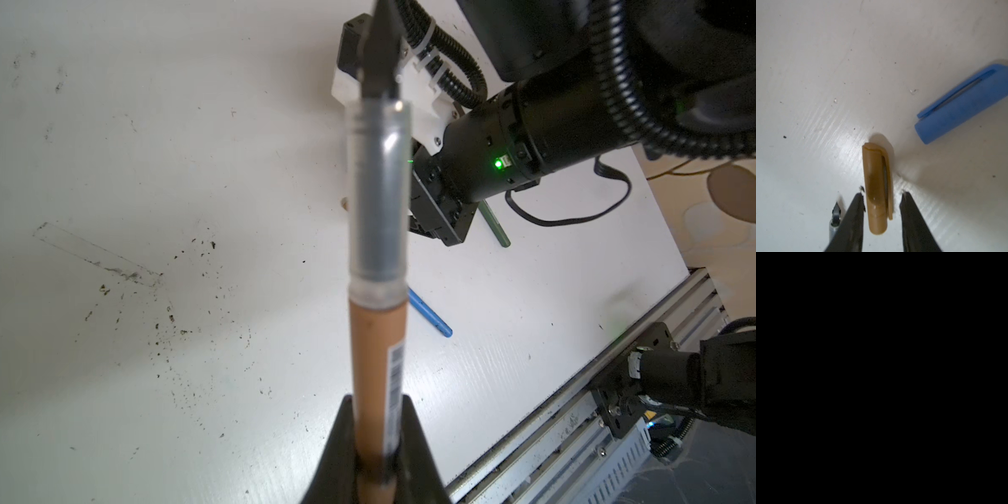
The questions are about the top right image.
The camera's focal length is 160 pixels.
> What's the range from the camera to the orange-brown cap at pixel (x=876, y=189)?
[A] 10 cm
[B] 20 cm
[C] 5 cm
[A] 10 cm
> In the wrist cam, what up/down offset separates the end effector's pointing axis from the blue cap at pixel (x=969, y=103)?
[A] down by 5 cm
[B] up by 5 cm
[B] up by 5 cm
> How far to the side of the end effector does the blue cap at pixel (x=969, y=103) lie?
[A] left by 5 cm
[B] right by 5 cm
[B] right by 5 cm
